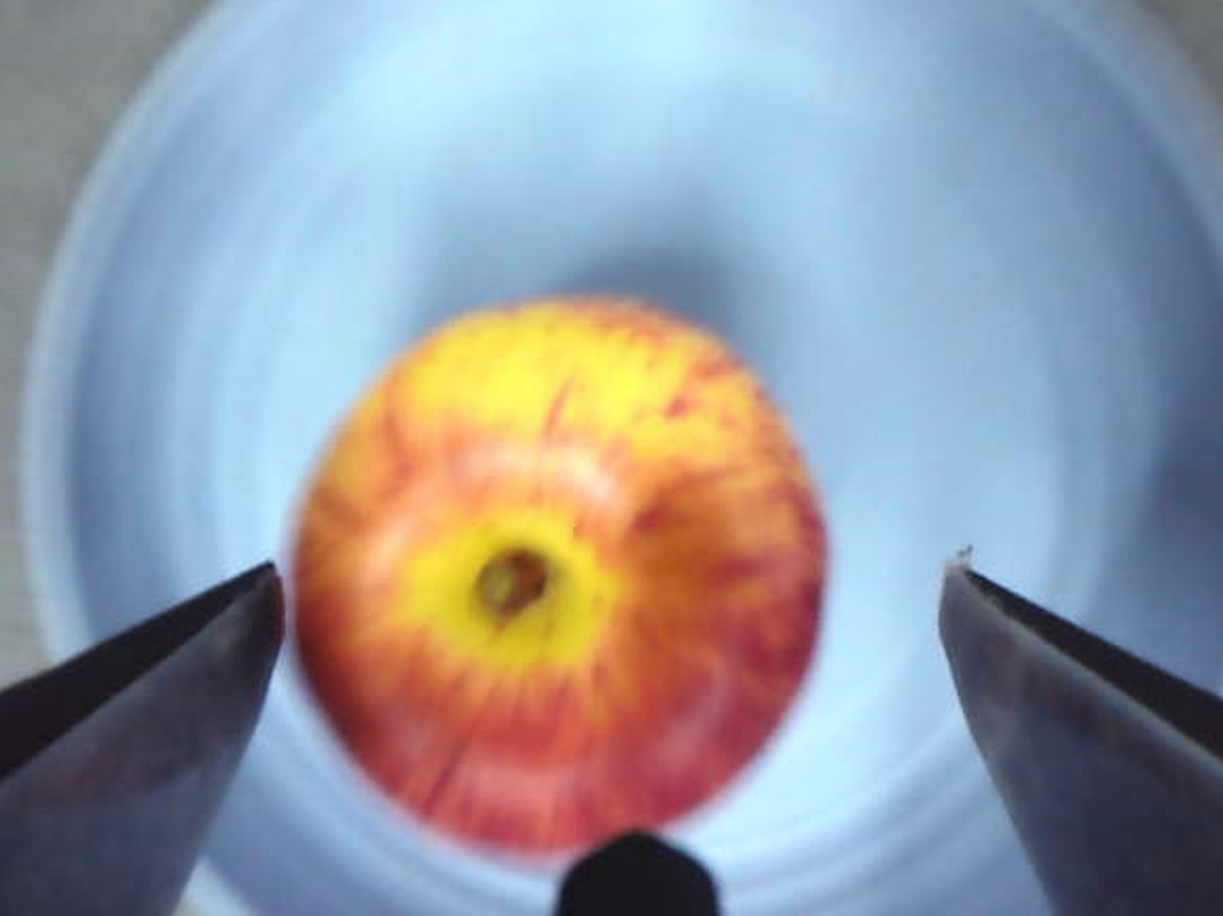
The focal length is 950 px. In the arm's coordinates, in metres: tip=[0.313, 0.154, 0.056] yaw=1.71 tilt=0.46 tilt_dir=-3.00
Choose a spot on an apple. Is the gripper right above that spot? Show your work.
Apple: at (557, 568)
Spot straight below the gripper: (623, 589)
Offset right in the image ≈ -0.008 m
Offset up in the image ≈ 0.004 m
Image right, in the arm's axes = (cos(yaw), sin(yaw)) = (cos(1.71), sin(1.71)) = (-0.139, 0.990)
Image up, in the arm's axes = (-sin(yaw), cos(yaw)) = (-0.990, -0.139)
Move = offset right × image right + offset up × image up = -0.008 × (-0.139, 0.990) + 0.004 × (-0.990, -0.139) = (-0.003, -0.008) m
Goal = tip + move = (0.313, 0.154) + (-0.003, -0.008) = (0.310, 0.146) m
Length of the move = √((-0.003)² + (-0.008)²) = 0.009 m
Lined up (within 0.02 m)? 0.009 < 0.02, so yes
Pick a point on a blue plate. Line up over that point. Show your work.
Blue plate: at (946, 176)
Spot straight below the gripper: (623, 589)
Offset right in the image ≈ 0.057 m
Offset up in the image ≈ 0.071 m
Image right, in the arm's axes = (cos(yaw), sin(yaw)) = (cos(1.71), sin(1.71)) = (-0.139, 0.990)
Image up, in the arm's axes = (-sin(yaw), cos(yaw)) = (-0.990, -0.139)
Move = offset right × image right + offset up × image up = 0.057 × (-0.139, 0.990) + 0.071 × (-0.990, -0.139) = (-0.078, 0.047) m
Goal = tip + move = (0.313, 0.154) + (-0.078, 0.047) = (0.235, 0.201) m
Length of the move = √((-0.078)² + 0.047²) = 0.091 m
Lined up before moving (within 0.02 m)? 0.091 ≥ 0.02, so no
